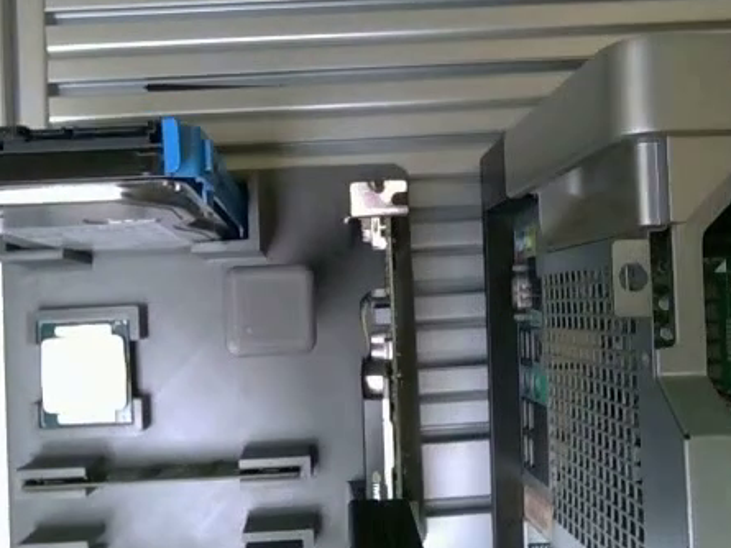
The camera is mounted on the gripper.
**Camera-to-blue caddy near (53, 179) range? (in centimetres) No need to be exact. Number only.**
19

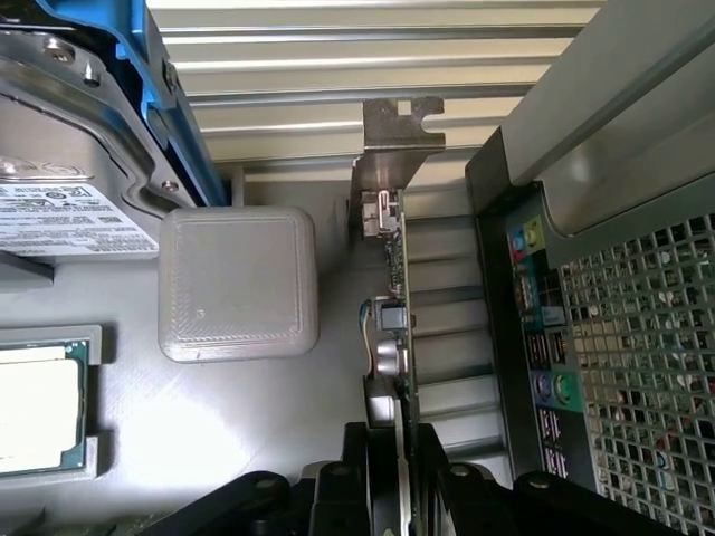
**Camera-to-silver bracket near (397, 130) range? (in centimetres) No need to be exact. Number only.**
10

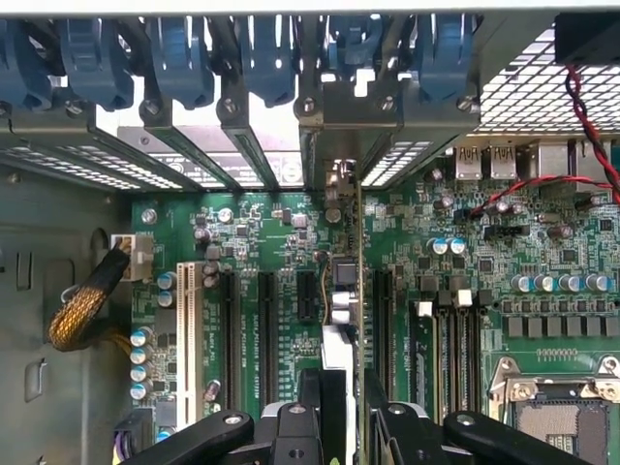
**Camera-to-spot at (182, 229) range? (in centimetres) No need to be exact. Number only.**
21

